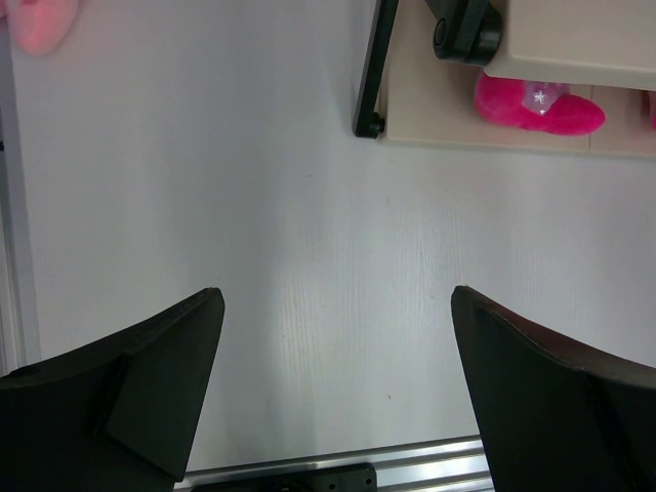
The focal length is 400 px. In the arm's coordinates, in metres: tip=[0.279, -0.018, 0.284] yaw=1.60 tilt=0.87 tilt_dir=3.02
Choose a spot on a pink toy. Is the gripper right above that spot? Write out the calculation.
Pink toy: at (41, 26)
Spot straight below the gripper: (294, 261)
Gap right in the picture ≈ -0.214 m
Gap up in the picture ≈ 0.201 m
Picture right, in the arm's axes = (cos(yaw), sin(yaw)) = (cos(1.60), sin(1.60)) = (-0.029, 1.000)
Picture up, in the arm's axes = (-sin(yaw), cos(yaw)) = (-1.000, -0.029)
Move = gap right × picture right + gap up × picture up = -0.214 × (-0.029, 1.000) + 0.201 × (-1.000, -0.029) = (-0.195, -0.220) m
New position = tip + move = (0.279, -0.018) + (-0.195, -0.220) = (0.084, -0.238) m
Length of the move = √((-0.195)² + (-0.220)²) = 0.294 m
Lined up (within 0.02 m)? 0.294 ≥ 0.02, so no
